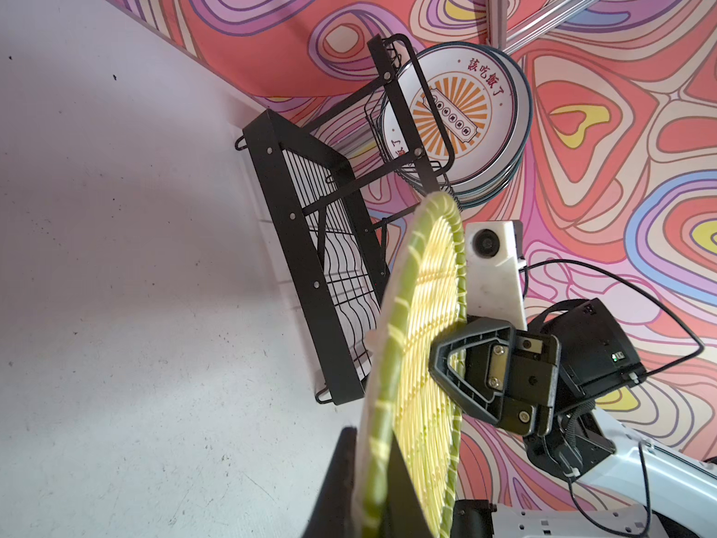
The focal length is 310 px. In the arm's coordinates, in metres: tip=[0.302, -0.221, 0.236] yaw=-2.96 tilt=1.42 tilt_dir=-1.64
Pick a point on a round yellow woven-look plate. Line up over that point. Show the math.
Round yellow woven-look plate: at (409, 409)
Spot straight below the gripper: (26, 524)
Gap right in the picture ≈ 0.046 m
Gap up in the picture ≈ 0.029 m
Picture right, in the arm's axes = (cos(yaw), sin(yaw)) = (cos(-2.96), sin(-2.96)) = (-0.984, -0.181)
Picture up, in the arm's axes = (-sin(yaw), cos(yaw)) = (0.181, -0.984)
Move = gap right × picture right + gap up × picture up = 0.046 × (-0.984, -0.181) + 0.029 × (0.181, -0.984) = (-0.040, -0.037) m
Goal = tip + move = (0.302, -0.221) + (-0.040, -0.037) = (0.262, -0.258) m
Length of the move = √((-0.040)² + (-0.037)²) = 0.054 m
Lined up before moving (within 0.02 m)? 0.054 ≥ 0.02, so no
